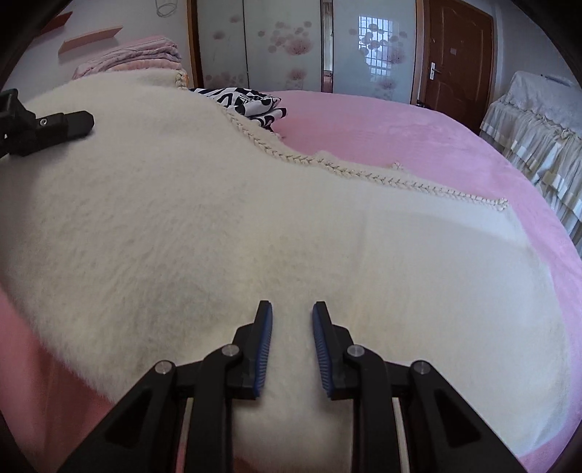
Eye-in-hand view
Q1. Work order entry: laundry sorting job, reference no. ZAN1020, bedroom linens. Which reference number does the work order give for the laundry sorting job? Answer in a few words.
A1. Reference no. ZAN1020

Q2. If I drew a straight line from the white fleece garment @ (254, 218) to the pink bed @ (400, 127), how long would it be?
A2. 23.0 inches

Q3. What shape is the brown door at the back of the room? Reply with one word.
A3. Rectangular

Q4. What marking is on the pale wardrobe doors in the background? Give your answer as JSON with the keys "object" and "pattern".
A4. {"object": "wardrobe doors", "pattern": "floral"}

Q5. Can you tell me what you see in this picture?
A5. I see a large piece of cream-coloured fleecy fabric with a braided-looking edge on a pink bed, with my black gripper fingers in front of it and a wardrobe and a brown door in the background.

